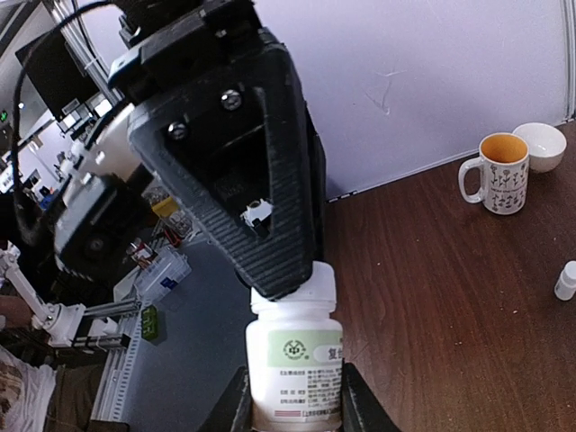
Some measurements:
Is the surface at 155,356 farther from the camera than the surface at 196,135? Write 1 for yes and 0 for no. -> 1
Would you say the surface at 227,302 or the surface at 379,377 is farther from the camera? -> the surface at 227,302
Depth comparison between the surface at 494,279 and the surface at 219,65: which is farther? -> the surface at 494,279
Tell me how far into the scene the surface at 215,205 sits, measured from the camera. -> 8.8 cm
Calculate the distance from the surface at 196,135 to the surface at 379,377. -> 40.6 cm
